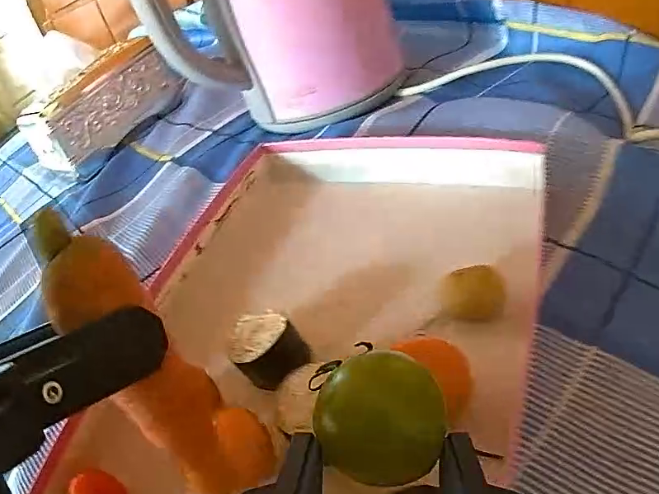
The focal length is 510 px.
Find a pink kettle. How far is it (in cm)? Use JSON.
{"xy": [300, 20], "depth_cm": 32.1}
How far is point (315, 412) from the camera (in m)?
0.120
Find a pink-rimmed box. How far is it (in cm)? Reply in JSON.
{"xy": [341, 236], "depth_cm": 28.6}
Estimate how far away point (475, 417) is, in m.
0.197
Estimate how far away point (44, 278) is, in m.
0.117
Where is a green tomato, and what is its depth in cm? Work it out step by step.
Position in the image: (378, 414)
Endpoints: (361, 482), (400, 353)
Size in pixels = √((400 - 361)² + (482 - 353)²) = 135 px
Actual size ≈ 3.2 cm
Distance from the camera = focal length · actual size / size in pixels = 510 · 3.2 / 135 = 12.1 cm
